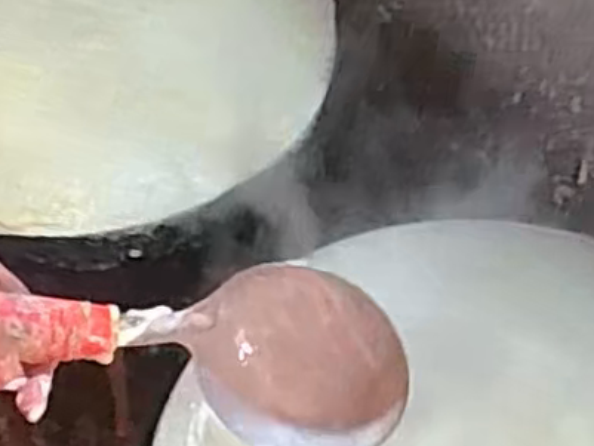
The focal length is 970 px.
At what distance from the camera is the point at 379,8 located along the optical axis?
37.35 inches

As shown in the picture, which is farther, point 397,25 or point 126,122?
point 397,25

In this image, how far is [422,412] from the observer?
0.54 m

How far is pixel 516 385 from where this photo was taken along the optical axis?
21.98 inches

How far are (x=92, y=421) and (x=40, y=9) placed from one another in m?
0.35

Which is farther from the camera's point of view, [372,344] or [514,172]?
[514,172]

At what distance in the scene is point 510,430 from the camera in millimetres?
539

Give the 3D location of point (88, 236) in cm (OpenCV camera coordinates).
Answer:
(-12.9, 0.8, 59.0)

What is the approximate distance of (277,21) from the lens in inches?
28.59

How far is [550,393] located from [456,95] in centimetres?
41.1

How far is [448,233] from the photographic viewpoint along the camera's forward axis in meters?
0.63

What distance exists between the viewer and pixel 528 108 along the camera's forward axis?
864 mm

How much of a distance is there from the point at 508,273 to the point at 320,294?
0.21 meters

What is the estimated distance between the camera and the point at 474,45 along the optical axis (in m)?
0.88

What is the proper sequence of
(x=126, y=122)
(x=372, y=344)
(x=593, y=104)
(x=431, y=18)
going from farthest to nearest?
(x=431, y=18) → (x=593, y=104) → (x=126, y=122) → (x=372, y=344)

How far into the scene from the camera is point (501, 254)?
0.62 metres

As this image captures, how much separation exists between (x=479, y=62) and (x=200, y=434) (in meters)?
0.49

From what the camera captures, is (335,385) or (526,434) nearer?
(335,385)

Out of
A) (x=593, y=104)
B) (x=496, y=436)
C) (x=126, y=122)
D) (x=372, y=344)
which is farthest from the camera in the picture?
(x=593, y=104)

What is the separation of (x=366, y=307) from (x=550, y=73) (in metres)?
0.47

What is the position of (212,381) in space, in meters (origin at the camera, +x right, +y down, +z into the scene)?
(-0.039, 0.074, 0.452)

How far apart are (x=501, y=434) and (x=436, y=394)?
38 millimetres

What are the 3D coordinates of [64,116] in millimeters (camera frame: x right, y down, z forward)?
(-155, -72, 639)
